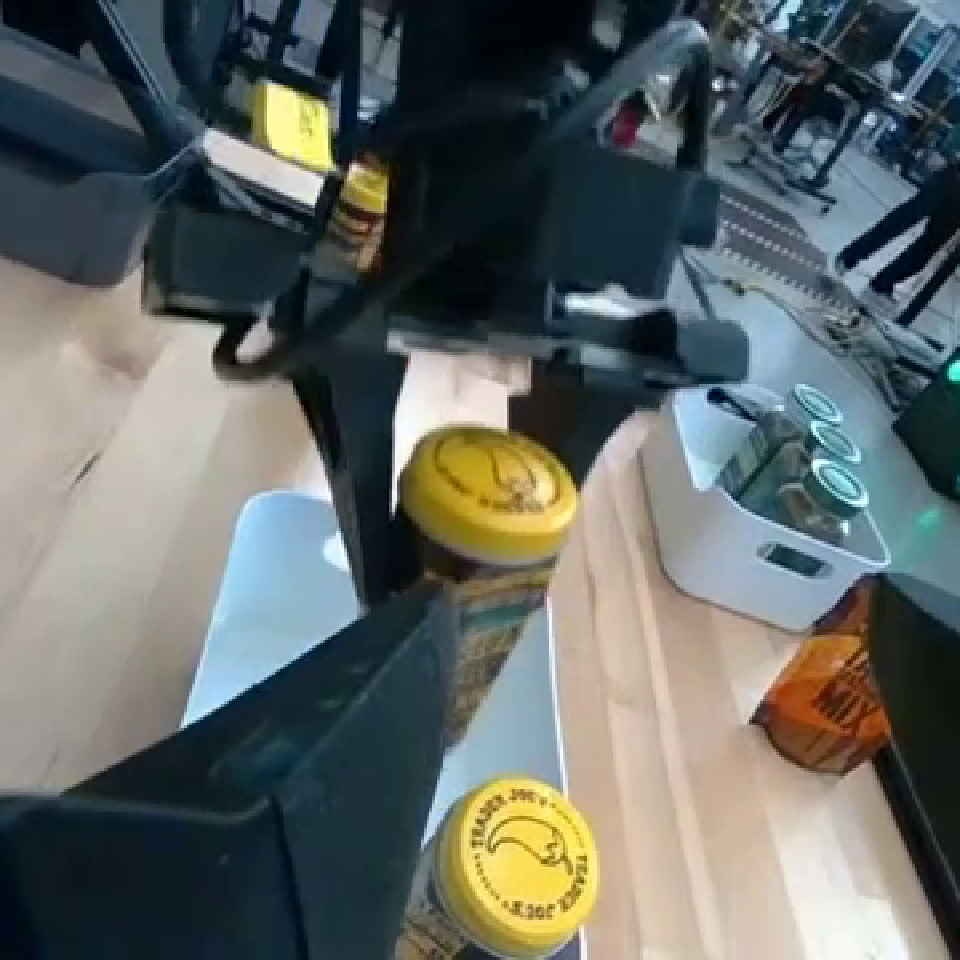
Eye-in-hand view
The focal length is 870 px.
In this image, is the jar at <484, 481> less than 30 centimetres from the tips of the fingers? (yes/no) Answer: yes
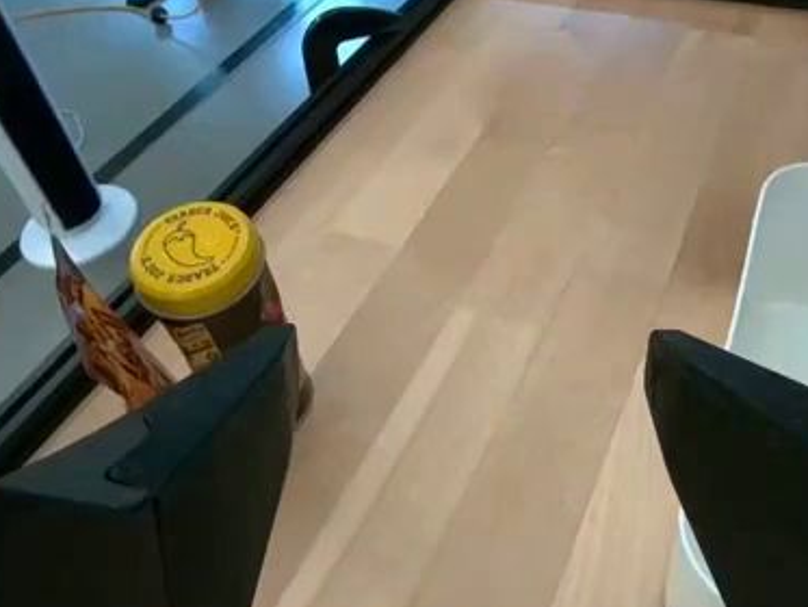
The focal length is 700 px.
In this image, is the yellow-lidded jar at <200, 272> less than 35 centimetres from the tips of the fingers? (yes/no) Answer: yes
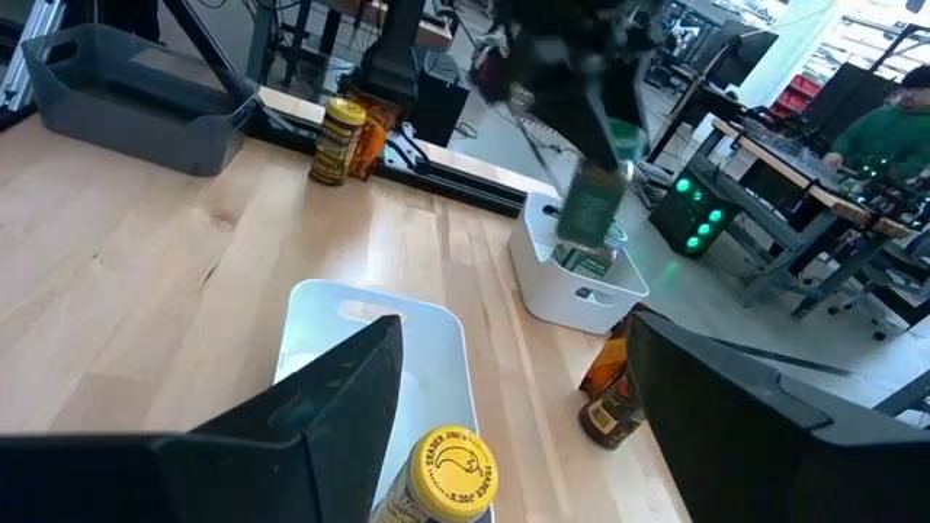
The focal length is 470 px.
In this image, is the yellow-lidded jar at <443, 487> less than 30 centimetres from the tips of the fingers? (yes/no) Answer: yes
